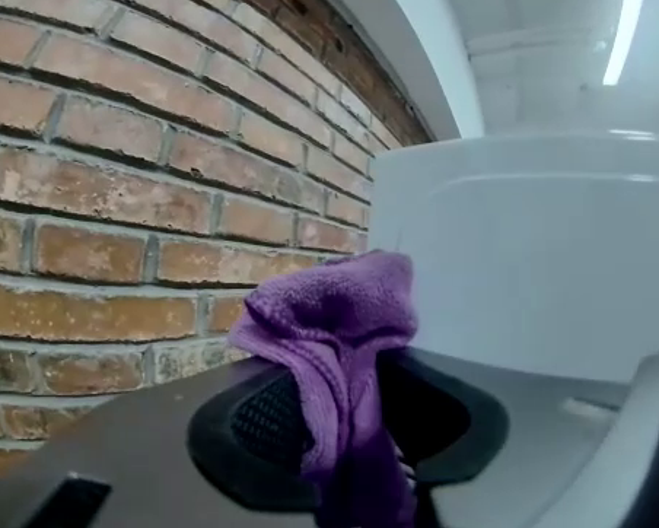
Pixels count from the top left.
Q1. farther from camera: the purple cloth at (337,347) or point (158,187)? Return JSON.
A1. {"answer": "point (158,187)"}

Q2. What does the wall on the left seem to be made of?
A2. It seems to be made of bricks with mortar between them.

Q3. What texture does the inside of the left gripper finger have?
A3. It has a fine, grid-like bumpy texture.

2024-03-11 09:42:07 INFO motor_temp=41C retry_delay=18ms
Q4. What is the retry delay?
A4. 18 ms

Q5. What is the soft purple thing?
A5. A cloth.

